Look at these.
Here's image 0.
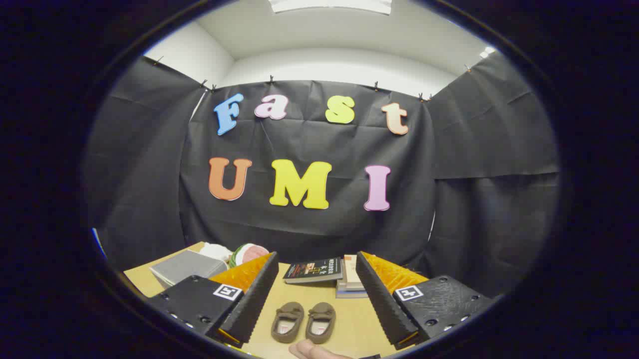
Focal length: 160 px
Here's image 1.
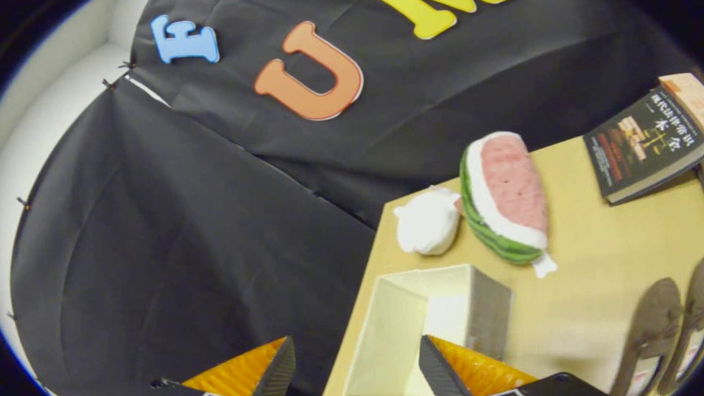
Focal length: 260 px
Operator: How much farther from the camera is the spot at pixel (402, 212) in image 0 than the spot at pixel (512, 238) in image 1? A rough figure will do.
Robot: 58 centimeters
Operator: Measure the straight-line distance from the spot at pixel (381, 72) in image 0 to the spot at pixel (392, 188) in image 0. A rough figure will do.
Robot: roughly 121 centimeters
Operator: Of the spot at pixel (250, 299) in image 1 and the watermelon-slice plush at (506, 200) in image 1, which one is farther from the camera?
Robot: the spot at pixel (250, 299) in image 1
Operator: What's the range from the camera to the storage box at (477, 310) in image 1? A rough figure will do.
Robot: roughly 29 centimeters
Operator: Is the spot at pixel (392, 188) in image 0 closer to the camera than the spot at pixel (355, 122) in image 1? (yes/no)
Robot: no
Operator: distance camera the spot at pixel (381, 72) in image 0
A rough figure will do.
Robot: roughly 105 centimeters
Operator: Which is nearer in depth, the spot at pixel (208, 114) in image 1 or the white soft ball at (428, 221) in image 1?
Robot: the white soft ball at (428, 221) in image 1
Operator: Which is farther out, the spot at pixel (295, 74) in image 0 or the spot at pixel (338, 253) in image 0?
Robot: the spot at pixel (295, 74) in image 0
